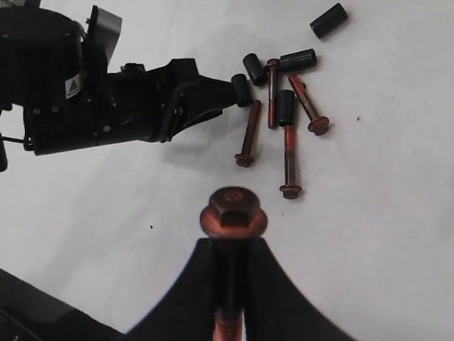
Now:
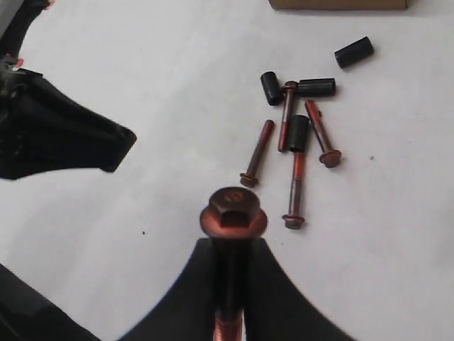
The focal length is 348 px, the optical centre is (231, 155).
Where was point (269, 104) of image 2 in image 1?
[255, 84]
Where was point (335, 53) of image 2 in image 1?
[311, 24]
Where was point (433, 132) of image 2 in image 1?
[414, 85]
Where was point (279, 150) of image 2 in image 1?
[270, 127]
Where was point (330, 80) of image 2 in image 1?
[310, 51]
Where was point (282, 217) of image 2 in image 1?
[280, 188]
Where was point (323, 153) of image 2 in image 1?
[311, 122]
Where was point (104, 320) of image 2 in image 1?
[123, 314]
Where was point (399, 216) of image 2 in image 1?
[390, 170]
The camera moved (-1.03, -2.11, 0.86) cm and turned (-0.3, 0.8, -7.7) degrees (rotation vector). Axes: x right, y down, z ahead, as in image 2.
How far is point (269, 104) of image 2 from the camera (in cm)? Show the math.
In image 1: (255, 84)
Lens distortion: small
With the camera's turn undone = (255, 84) rotated by (0.3, -0.8, 7.7) degrees = (260, 86)
Parallax in y = 86 - 104 = -18 px
Pixels from centre = 86 - 155 = -69 px
Depth = (focal length * move down - pixels from centre * move ahead) / parallax = (348 * (-2.11) - (-69) * 0.86) / (-18) = (-734.28 - (-59.34)) / (-18) = -674.94 / (-18) = 37.5 cm
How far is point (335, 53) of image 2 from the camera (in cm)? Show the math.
In image 1: (311, 24)
Lens distortion: small
With the camera's turn undone = (311, 24) rotated by (0.3, -0.8, 7.7) degrees = (323, 34)
Parallax in y = 34 - 53 = -19 px
Pixels from centre = 34 - 155 = -121 px
Depth = (focal length * move down - pixels from centre * move ahead) / parallax = (348 * (-2.11) - (-121) * 0.86) / (-19) = (-734.28 - (-104.06)) / (-19) = -630.22 / (-19) = 33.2 cm
